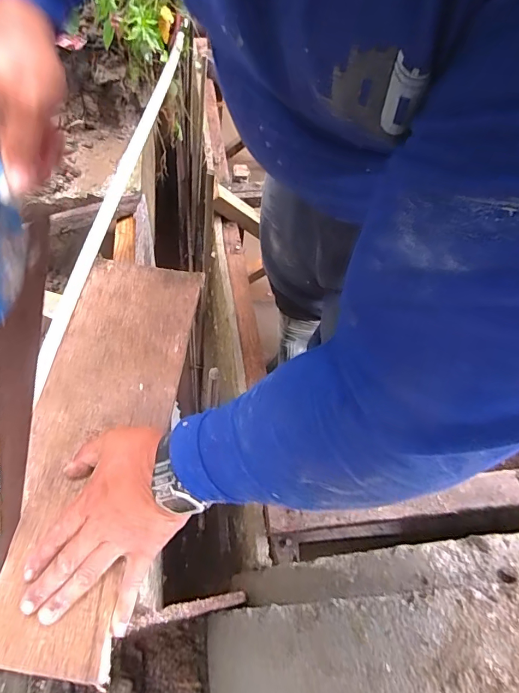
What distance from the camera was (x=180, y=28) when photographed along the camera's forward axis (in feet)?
2.719

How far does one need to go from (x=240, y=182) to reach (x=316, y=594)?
795 mm

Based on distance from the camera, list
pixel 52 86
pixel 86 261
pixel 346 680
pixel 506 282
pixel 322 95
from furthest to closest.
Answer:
pixel 86 261
pixel 346 680
pixel 52 86
pixel 322 95
pixel 506 282

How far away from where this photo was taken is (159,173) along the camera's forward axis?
3.615ft

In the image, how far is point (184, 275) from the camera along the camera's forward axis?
1.838ft

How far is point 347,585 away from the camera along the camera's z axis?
1.796 feet

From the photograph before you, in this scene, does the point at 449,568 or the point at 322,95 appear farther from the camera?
the point at 449,568

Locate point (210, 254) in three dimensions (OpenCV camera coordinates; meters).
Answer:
(-0.116, -0.216, 0.947)

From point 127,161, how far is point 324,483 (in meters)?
0.583

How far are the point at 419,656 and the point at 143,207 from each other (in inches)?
27.06

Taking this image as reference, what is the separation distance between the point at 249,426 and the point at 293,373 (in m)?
0.055

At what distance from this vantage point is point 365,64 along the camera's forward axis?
0.142m

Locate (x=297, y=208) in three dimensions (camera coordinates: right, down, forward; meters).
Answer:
(0.052, -0.203, 0.598)

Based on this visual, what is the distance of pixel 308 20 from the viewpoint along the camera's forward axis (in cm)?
14.0

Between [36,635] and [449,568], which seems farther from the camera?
[449,568]

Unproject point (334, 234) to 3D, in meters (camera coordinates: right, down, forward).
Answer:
(0.095, -0.150, 0.551)

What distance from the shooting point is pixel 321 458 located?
0.254 m

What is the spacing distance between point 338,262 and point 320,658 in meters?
0.441

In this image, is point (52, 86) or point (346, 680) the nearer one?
point (52, 86)

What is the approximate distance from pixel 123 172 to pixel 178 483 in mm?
483

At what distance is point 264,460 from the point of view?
0.307m

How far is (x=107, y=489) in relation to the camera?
1.345ft

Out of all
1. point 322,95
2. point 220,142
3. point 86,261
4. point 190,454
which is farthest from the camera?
point 220,142
